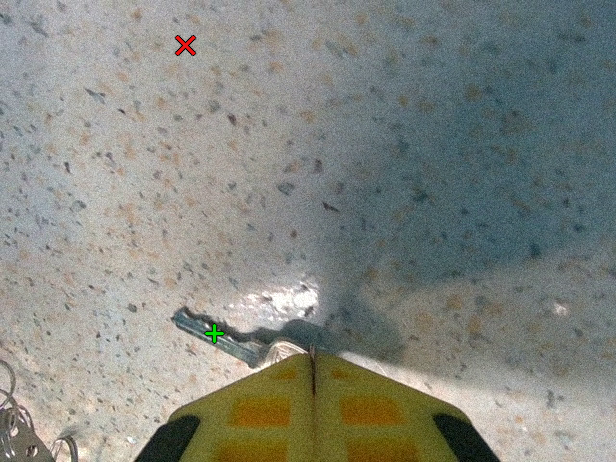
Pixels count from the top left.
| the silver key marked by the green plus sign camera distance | 11.5 cm |
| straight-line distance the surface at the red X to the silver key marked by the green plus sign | 8.0 cm |
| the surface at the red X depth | 9.0 cm |
